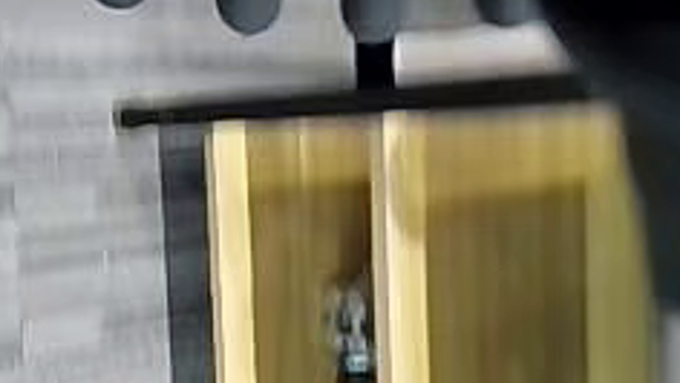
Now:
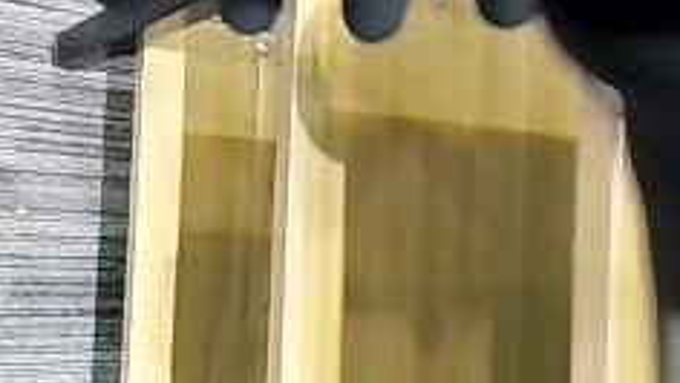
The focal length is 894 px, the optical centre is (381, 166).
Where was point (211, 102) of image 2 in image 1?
[267, 163]
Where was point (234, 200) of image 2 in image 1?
[290, 238]
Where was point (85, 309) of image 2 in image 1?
[161, 332]
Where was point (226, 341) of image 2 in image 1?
[292, 352]
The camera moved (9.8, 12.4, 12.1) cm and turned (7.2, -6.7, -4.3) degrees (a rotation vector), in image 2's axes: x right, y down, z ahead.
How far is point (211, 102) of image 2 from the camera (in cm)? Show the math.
Same point in image 1: (267, 163)
Lens distortion: small
With the camera's turn undone = (267, 163) rotated by (-7.2, 6.7, 4.3) degrees = (368, 271)
Parallax in y = 271 - 102 = 169 px
Pixels from centre = 271 - 166 = 105 px
Depth = (focal length · move down - pixels from centre · move ahead) / parallax = (894 · 12.4 - 105 · 12.1) / 169 = (11085.6 - 1270.5) / 169 = 9815.1 / 169 = 58.1 cm
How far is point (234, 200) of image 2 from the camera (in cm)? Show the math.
Same point in image 1: (290, 238)
Lens distortion: small
With the camera's turn undone = (290, 238) rotated by (-7.2, 6.7, 4.3) degrees = (385, 349)
Parallax in x = 385 - 234 = 151 px
Pixels from centre = 385 - 381 = 4 px
Depth = (focal length · move right - pixels from centre · move ahead) / parallax = (894 · 9.8 - 4 · 12.1) / 151 = (8761.2 - 48.4) / 151 = 8712.8 / 151 = 57.7 cm
